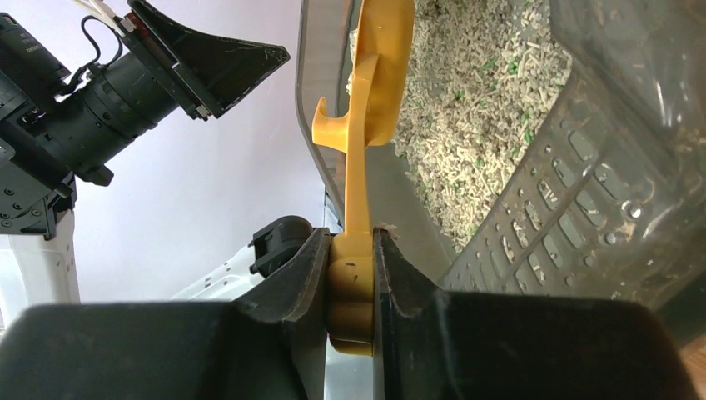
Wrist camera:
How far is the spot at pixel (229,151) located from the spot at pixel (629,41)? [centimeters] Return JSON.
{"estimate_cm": 65.3}
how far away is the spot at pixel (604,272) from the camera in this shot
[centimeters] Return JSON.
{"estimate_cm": 10.2}
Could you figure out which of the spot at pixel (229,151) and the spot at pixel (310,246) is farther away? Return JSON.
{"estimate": "spot at pixel (229,151)"}
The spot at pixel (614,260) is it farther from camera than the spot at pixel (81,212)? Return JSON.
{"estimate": false}
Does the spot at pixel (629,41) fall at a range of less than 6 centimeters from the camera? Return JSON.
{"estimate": false}
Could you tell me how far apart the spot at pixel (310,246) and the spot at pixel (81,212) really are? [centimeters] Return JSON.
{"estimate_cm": 68.6}
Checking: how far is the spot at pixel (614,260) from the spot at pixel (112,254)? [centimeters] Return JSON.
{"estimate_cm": 77.6}
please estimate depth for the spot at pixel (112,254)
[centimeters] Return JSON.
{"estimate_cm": 66.8}
